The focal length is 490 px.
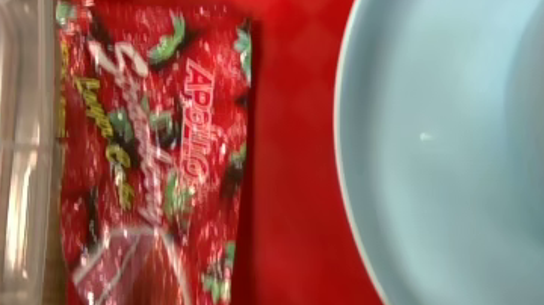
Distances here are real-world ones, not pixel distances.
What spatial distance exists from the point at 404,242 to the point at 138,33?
0.096m

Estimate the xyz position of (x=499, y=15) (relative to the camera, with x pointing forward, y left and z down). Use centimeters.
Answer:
(15.1, -6.6, -4.0)

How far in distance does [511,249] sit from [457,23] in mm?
67

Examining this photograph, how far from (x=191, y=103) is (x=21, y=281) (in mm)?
72

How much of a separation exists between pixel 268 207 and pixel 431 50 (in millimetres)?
66

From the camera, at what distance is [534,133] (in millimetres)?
143

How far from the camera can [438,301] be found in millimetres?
137

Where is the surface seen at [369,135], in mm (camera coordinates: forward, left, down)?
(143, -27, -5)

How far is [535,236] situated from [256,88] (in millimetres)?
90

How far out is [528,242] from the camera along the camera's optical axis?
14.2 centimetres

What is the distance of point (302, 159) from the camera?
149 mm

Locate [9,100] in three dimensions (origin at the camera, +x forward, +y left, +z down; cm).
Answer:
(14.9, 8.3, -1.7)

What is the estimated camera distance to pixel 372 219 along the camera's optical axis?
14.0 cm

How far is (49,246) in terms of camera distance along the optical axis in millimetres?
143

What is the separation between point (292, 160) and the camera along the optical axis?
0.489 ft

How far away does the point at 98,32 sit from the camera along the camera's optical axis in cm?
13.9

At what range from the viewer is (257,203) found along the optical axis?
0.147 meters

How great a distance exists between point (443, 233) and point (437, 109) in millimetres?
36
